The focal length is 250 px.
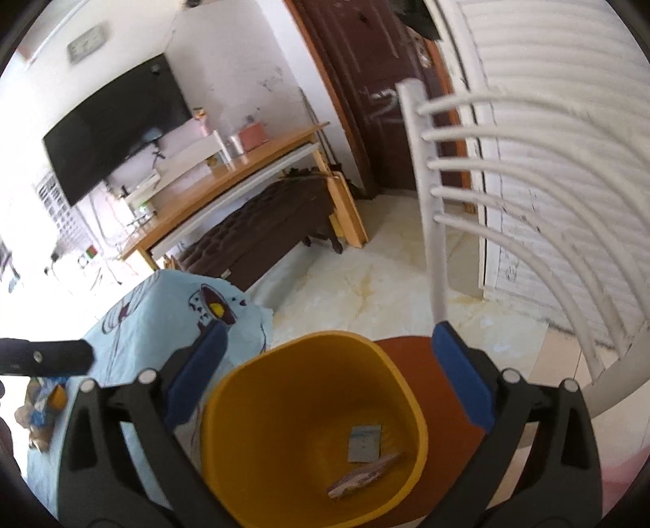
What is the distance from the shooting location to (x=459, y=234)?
124.2 cm

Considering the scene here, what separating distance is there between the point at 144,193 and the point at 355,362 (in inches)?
60.38

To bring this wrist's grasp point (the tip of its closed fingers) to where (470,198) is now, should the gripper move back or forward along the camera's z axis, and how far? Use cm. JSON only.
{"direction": "forward", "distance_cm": 10.1}

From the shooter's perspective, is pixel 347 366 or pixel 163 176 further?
pixel 163 176

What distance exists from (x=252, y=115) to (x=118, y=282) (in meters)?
1.463

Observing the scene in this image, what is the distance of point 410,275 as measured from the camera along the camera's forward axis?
1185mm

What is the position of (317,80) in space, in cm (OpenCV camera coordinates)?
(-8.8, -129.7, 150.5)

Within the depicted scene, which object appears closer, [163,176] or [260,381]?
[260,381]

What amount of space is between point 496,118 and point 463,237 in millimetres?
869

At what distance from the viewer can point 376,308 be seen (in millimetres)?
1108

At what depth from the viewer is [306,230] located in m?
1.278

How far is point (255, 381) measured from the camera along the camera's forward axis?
279 mm

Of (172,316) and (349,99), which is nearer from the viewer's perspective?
(172,316)

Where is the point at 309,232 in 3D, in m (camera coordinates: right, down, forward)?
(-0.101, -0.126, 1.298)

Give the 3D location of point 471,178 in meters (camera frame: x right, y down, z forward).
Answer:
(0.813, -0.448, 1.218)

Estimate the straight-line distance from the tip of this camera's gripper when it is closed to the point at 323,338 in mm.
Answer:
147

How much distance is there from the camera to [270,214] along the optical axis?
1.137 metres

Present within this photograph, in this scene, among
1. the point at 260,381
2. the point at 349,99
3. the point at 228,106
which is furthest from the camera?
the point at 349,99

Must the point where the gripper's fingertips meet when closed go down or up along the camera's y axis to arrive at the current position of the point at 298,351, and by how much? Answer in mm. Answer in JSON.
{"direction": "down", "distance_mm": 75}

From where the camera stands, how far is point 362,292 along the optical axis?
1214 mm

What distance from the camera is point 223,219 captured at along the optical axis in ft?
4.404

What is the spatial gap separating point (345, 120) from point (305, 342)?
5.676ft

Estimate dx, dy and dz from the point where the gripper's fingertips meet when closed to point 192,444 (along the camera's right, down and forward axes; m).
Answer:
(-0.141, 0.156, 0.043)

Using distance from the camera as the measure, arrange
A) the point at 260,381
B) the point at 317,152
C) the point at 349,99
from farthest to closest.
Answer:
the point at 349,99 → the point at 317,152 → the point at 260,381

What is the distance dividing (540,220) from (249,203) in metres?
1.406

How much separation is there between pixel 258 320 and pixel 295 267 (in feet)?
3.682

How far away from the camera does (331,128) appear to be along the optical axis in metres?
1.745
